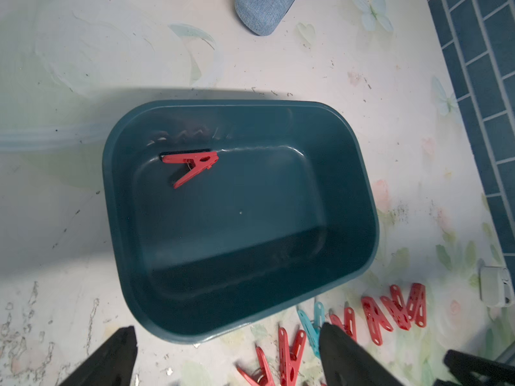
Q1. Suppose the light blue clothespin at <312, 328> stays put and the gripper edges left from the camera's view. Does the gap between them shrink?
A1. No

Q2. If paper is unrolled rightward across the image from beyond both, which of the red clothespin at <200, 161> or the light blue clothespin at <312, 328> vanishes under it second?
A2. The light blue clothespin

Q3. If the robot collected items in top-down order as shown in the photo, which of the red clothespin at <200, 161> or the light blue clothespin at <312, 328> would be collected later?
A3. The light blue clothespin

